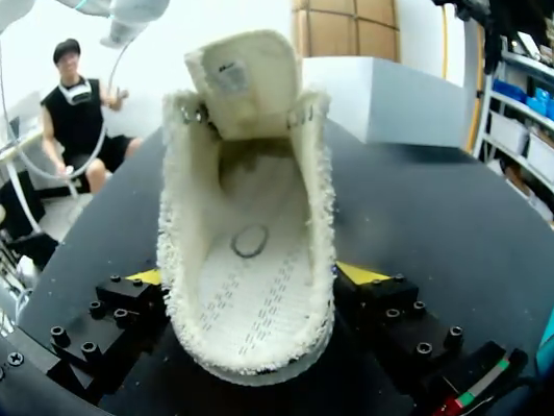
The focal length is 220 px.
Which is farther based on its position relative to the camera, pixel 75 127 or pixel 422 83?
pixel 75 127

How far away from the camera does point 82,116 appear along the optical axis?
2.558 feet

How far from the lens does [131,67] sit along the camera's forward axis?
3.460ft

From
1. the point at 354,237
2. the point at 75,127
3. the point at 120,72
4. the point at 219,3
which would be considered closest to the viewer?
the point at 354,237

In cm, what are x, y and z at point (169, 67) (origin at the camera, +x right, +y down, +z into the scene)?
(-71.2, -93.5, 112.7)

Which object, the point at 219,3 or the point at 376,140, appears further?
the point at 219,3

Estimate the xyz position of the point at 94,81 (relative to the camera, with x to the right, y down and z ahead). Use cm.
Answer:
(-105.4, -71.2, 78.5)

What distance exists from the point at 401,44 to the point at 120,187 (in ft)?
6.072

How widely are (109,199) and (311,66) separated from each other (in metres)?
0.546

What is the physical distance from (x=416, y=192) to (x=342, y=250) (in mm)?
134

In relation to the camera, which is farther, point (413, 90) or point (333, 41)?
point (333, 41)

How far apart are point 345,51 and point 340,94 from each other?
1.120m

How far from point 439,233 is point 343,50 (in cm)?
143.0

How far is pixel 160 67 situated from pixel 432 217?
1.627 metres

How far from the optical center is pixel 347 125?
1.258 feet

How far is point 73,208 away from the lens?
132.5 centimetres

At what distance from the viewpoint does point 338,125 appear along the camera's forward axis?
16.20 inches

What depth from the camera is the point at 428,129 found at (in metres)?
0.337

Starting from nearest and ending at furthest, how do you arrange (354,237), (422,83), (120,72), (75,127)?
(354,237)
(422,83)
(75,127)
(120,72)

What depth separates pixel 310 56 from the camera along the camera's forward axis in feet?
3.684

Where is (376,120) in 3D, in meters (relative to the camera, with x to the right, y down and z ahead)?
(0.164, -0.137, 0.312)

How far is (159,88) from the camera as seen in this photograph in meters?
1.199

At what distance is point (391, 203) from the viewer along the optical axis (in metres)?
0.195
